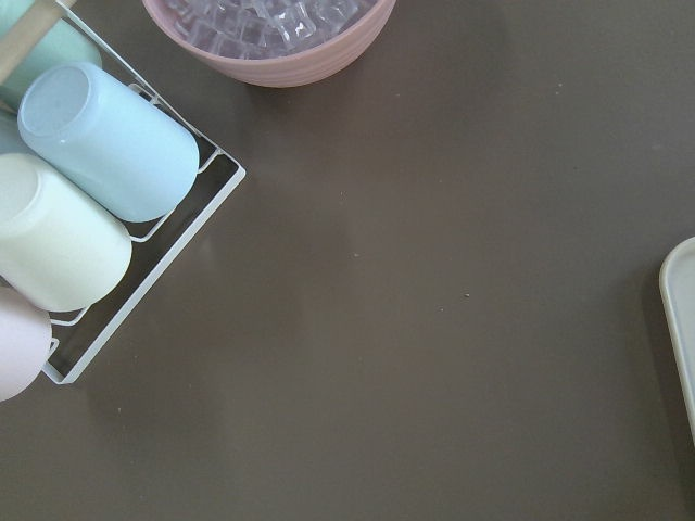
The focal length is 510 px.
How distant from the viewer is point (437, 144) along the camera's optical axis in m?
0.402

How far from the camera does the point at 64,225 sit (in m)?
0.280

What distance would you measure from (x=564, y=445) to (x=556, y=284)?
0.372 feet

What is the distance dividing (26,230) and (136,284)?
149 mm

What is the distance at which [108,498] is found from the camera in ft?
1.265

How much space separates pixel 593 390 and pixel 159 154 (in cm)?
33.0

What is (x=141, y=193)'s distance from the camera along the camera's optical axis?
308 mm

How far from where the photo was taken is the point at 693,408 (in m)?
0.342

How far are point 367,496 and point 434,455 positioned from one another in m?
0.057

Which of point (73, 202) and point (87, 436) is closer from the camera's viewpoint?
point (73, 202)

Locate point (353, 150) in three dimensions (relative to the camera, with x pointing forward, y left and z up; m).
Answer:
(0.409, -0.004, 0.092)

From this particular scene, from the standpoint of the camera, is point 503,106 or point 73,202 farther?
point 503,106

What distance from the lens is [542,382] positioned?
1.187 ft

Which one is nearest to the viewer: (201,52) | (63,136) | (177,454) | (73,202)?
(63,136)

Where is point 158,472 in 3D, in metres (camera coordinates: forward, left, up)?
(0.384, 0.145, -0.159)

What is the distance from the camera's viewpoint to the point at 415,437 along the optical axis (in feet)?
1.201

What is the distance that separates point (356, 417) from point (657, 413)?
0.689 feet

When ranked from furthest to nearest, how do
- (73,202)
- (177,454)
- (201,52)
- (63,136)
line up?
(177,454), (201,52), (73,202), (63,136)

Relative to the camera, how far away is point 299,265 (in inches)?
15.70

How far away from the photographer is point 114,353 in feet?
1.328

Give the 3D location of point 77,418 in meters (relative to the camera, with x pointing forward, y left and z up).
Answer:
(0.399, 0.214, -0.123)

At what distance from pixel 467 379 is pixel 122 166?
0.270 metres
